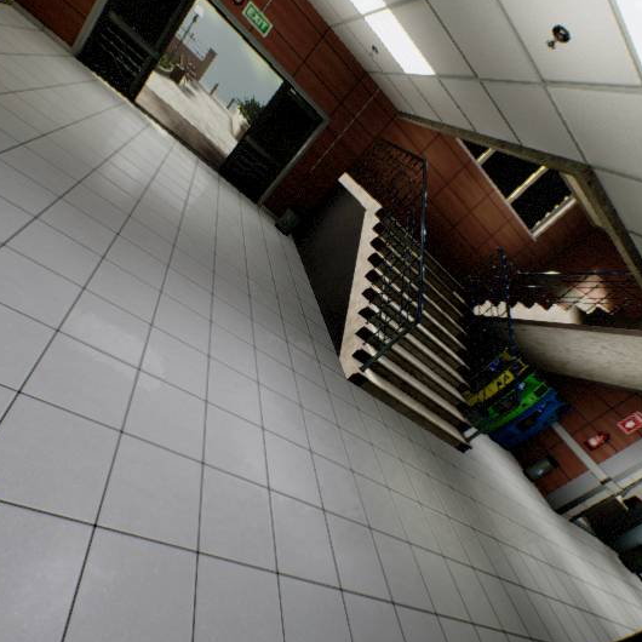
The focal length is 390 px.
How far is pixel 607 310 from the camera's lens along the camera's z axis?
9.17m

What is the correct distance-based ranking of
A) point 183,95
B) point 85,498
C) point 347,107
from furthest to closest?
1. point 183,95
2. point 347,107
3. point 85,498

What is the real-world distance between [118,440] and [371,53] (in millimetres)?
6476

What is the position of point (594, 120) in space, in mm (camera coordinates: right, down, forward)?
(2170, -1602, 3269)

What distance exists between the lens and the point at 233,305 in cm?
398

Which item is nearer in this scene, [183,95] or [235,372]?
[235,372]

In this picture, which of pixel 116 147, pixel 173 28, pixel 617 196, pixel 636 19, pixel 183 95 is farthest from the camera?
pixel 183 95

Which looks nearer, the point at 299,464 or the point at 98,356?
the point at 98,356

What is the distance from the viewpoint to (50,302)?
7.24 ft

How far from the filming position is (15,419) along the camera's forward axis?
160 cm

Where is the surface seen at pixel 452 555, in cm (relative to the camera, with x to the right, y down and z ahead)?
(119, 214, 362)

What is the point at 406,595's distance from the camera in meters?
2.72

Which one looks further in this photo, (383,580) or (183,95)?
(183,95)

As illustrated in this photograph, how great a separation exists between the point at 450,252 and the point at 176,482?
30.8 feet

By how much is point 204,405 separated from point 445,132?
5.84 m

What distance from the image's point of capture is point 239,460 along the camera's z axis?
2440mm

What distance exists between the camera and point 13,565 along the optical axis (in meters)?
1.27

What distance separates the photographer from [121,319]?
2566 mm

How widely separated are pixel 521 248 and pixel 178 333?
10.0 meters

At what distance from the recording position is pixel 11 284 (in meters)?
2.09

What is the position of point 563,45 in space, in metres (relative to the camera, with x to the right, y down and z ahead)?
(1.68, -1.92, 2.84)

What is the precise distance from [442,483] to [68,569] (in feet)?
13.8

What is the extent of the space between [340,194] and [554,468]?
7.16 m
